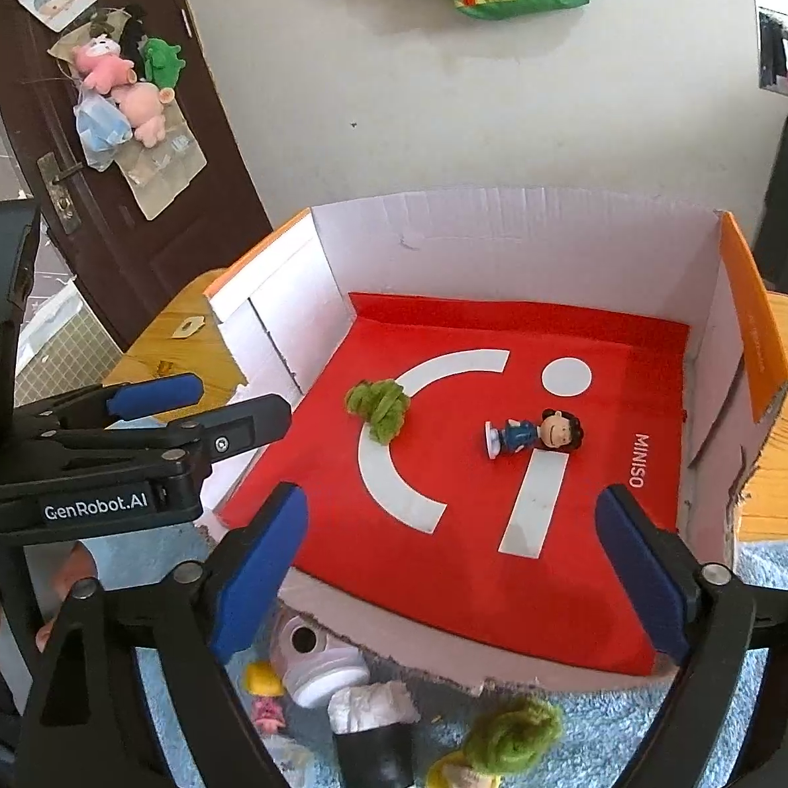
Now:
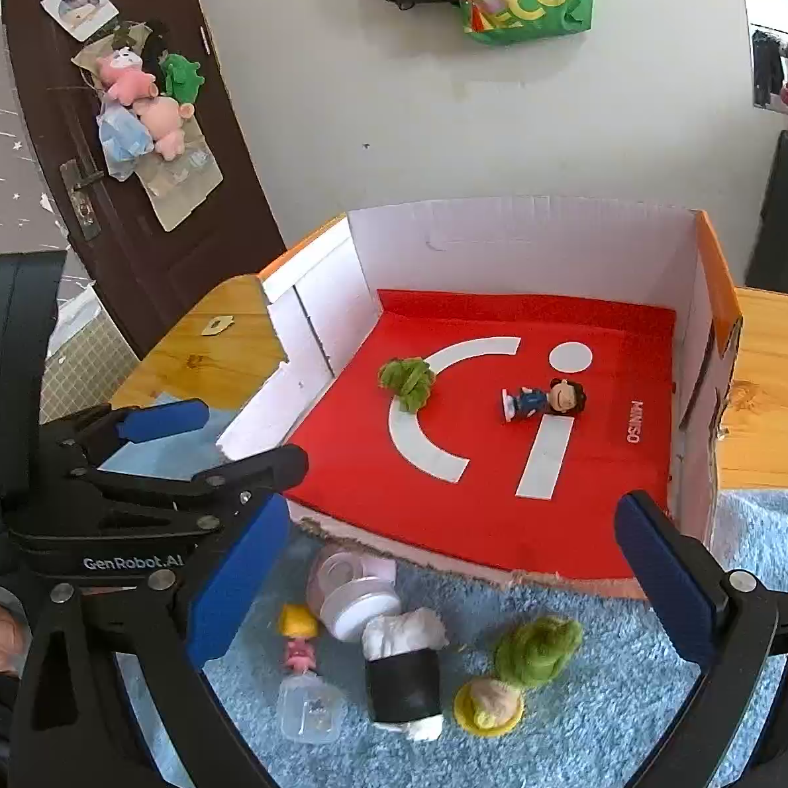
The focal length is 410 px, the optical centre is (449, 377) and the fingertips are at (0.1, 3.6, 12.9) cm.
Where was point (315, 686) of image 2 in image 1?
[285, 747]
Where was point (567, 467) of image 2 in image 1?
[558, 517]
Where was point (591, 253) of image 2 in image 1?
[594, 255]
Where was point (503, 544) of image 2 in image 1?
[483, 614]
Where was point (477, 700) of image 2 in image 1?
[448, 784]
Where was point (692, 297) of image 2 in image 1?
[710, 310]
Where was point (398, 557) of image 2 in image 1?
[359, 645]
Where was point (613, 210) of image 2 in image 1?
[622, 207]
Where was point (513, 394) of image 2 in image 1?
[498, 428]
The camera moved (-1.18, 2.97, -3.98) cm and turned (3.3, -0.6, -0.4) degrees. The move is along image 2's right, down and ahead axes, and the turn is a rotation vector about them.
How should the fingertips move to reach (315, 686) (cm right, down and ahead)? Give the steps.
Match in image 1: (285, 747)
Lens distortion: too large to triangulate
Estimated depth ~ 15.8 cm
Right of the camera ~ -6.9 cm
Down from the camera ~ 15.9 cm
From the fingertips = (right, down, depth) - fingertips = (-6.9, 15.9, 15.8) - (0.1, 3.6, 12.9) = (-7.0, 12.3, 2.9) cm
Between the fingers? no
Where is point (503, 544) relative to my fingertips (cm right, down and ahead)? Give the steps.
Match in image 1: (483, 614)
Lens distortion: too large to triangulate
Estimated depth ~ 19.6 cm
Right of the camera ~ 2.8 cm
Down from the camera ~ 8.6 cm
From the fingertips = (right, down, depth) - fingertips = (2.8, 8.6, 19.6) - (0.1, 3.6, 12.9) = (2.7, 5.0, 6.7) cm
Between the fingers? no
